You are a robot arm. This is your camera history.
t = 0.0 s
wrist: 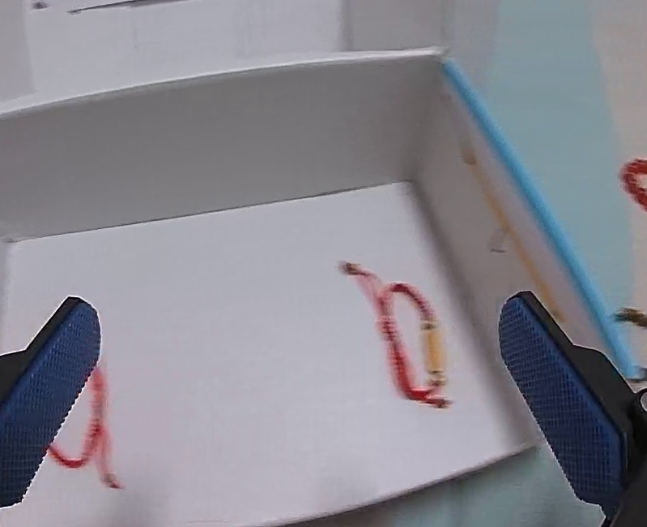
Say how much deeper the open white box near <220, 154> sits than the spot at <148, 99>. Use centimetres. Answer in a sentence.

The open white box near <220, 154> sits deeper in the scene than the spot at <148, 99>, by 5.0 cm.

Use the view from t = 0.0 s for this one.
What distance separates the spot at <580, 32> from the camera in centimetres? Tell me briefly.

The depth of the spot at <580, 32> is 58.9 cm.

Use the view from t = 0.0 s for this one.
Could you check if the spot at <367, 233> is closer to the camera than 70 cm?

yep

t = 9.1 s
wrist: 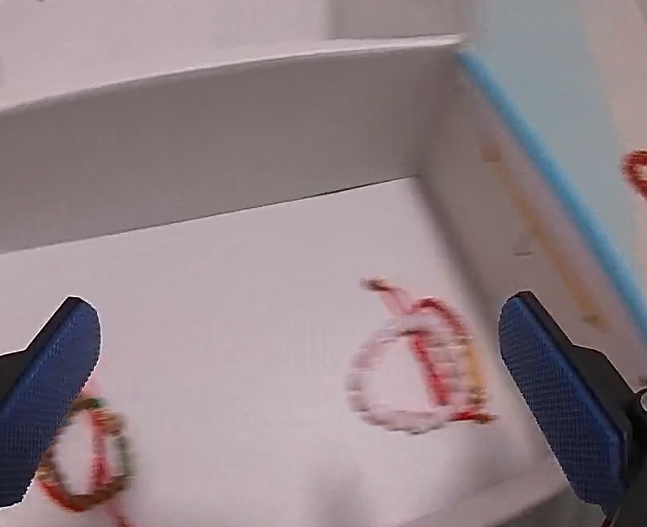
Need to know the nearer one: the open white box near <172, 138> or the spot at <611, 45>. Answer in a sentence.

Measured from the camera, the closer of the open white box near <172, 138> and the spot at <611, 45> is the open white box near <172, 138>.

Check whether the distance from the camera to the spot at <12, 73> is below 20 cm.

nope

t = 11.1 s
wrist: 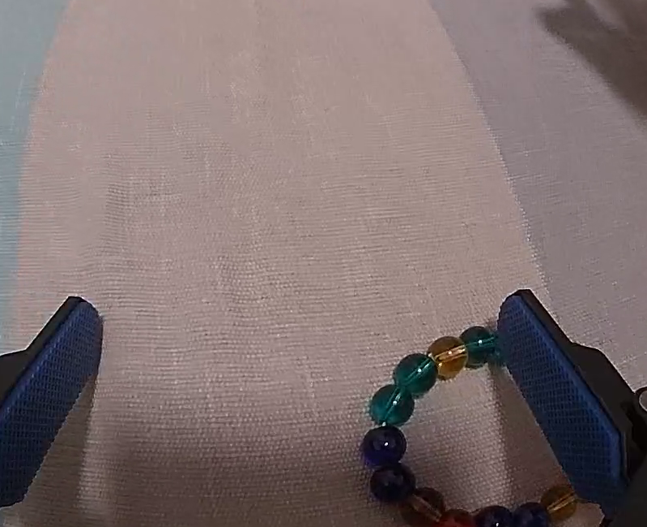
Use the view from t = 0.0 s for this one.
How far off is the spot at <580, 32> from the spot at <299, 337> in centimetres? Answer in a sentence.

Measured point to point, the spot at <299, 337> and the spot at <580, 32> are 59.5 cm apart.

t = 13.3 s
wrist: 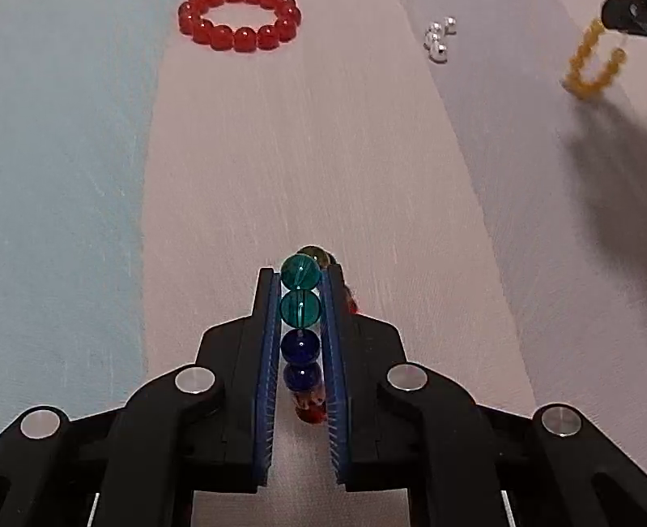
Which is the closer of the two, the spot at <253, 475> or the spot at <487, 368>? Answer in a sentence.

Of the spot at <487, 368> and the spot at <253, 475>, the one nearer the lens is the spot at <253, 475>.

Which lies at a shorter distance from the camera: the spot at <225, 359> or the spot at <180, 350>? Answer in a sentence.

Between the spot at <225, 359> and the spot at <180, 350>, the lens is nearest to the spot at <225, 359>.

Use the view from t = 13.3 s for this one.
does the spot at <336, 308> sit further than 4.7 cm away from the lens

yep

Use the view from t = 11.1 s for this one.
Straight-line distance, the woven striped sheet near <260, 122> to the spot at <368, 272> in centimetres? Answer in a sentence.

As the crow flies, the woven striped sheet near <260, 122> to the spot at <368, 272> is 5.7 cm.

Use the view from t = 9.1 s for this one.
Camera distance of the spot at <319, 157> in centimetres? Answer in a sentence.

Measured from the camera, the spot at <319, 157> is 31.8 cm away.

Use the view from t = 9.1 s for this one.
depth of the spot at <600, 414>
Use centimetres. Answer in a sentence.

The camera is separated from the spot at <600, 414> by 7.2 cm.

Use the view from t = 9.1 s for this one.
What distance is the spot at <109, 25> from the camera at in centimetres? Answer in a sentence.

The picture puts the spot at <109, 25> at a depth of 39.5 cm.

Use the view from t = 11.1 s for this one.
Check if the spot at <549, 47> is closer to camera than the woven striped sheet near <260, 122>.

nope

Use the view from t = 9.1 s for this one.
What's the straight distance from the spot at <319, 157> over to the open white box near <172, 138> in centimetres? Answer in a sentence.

The spot at <319, 157> and the open white box near <172, 138> are 9.9 cm apart.

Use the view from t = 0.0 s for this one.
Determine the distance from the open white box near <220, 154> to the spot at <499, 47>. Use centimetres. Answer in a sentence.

The distance separating the open white box near <220, 154> and the spot at <499, 47> is roughly 40.8 cm.

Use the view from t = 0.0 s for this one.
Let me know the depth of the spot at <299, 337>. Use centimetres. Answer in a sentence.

The spot at <299, 337> has a depth from the camera of 31.6 cm.

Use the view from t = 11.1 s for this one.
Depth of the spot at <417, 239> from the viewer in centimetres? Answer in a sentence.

Measured from the camera, the spot at <417, 239> is 13.3 cm away.

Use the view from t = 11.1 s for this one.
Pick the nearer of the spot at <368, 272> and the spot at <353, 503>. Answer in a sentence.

Between the spot at <368, 272> and the spot at <353, 503>, the one that comes first in depth is the spot at <353, 503>.

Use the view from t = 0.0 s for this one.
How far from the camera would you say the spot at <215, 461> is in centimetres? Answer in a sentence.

The camera sees the spot at <215, 461> at a depth of 27.0 cm.

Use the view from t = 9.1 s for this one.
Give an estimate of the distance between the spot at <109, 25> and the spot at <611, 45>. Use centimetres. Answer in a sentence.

The distance of the spot at <109, 25> from the spot at <611, 45> is about 62.8 cm.

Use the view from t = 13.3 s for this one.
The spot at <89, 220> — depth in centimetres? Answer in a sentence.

The range from the camera to the spot at <89, 220> is 19.8 cm.

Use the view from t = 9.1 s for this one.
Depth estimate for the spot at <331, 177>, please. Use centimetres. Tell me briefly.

The depth at the spot at <331, 177> is 33.8 cm.

